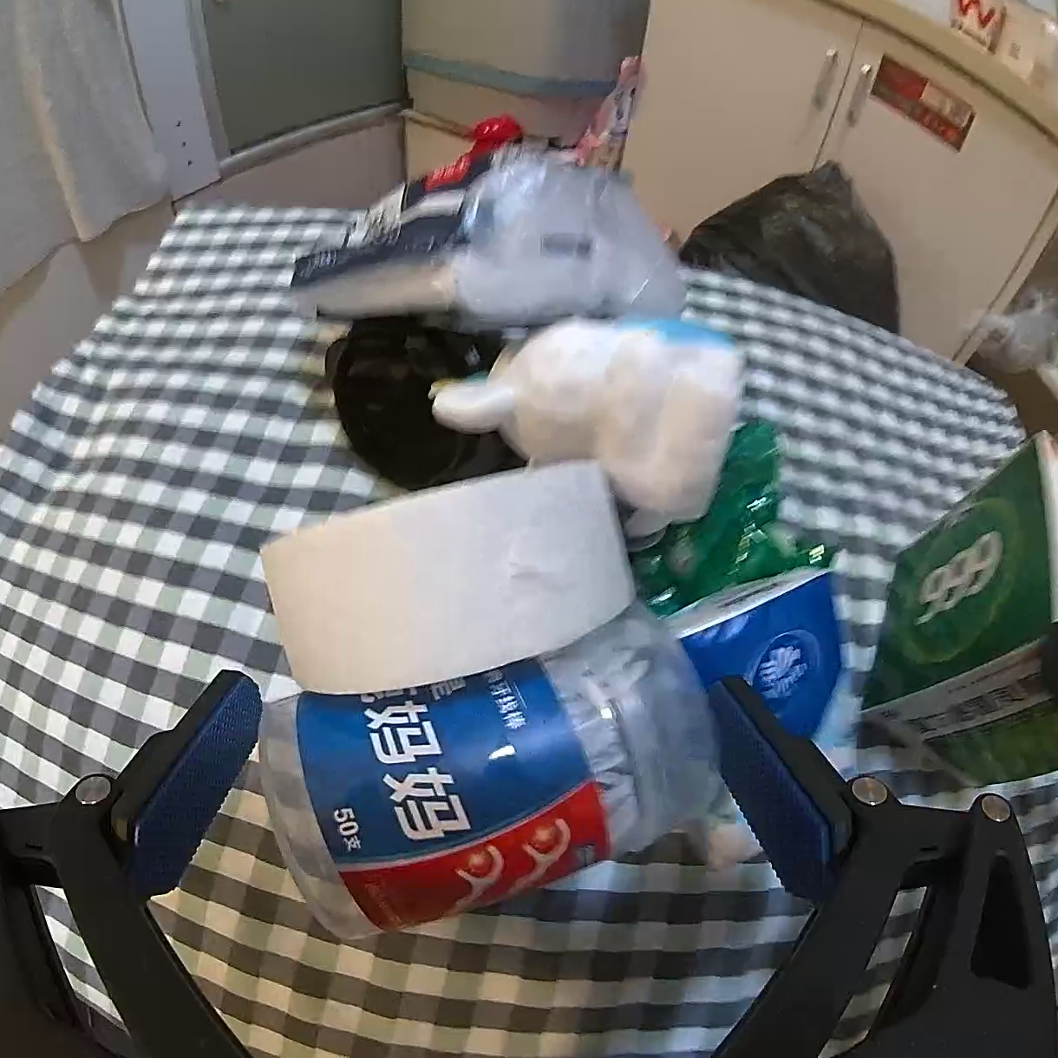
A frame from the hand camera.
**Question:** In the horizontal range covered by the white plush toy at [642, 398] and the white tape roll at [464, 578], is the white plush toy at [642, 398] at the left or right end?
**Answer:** right

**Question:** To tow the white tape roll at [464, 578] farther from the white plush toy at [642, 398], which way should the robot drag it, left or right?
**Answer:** left

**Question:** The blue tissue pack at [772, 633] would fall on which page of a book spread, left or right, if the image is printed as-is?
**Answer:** right

